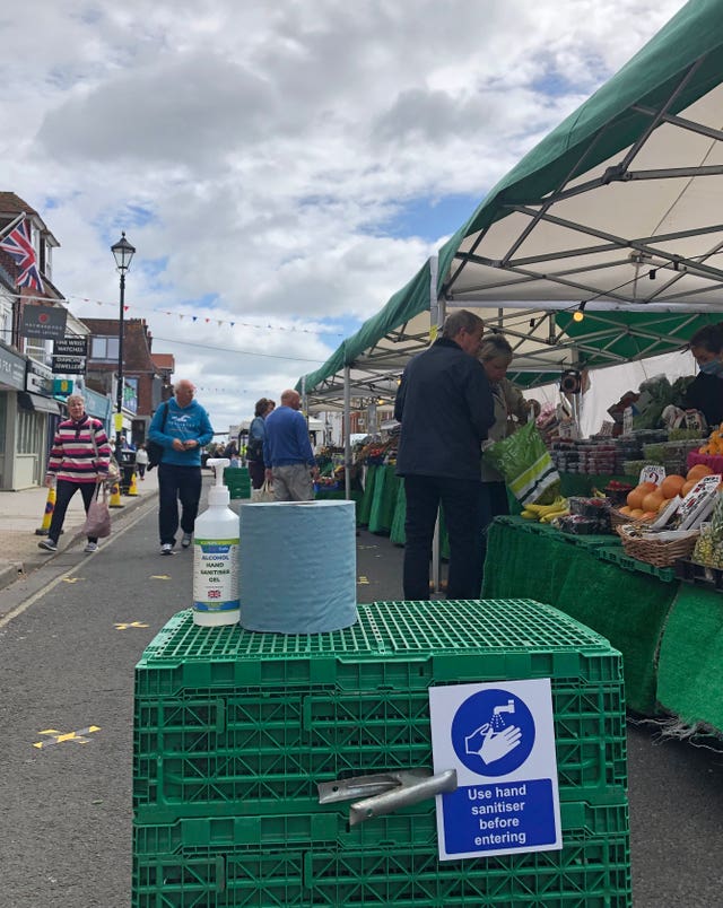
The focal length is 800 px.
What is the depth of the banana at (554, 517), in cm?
523.4
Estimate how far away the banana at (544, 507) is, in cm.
544.9
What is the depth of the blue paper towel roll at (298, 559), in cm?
194.7
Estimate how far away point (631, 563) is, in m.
3.767
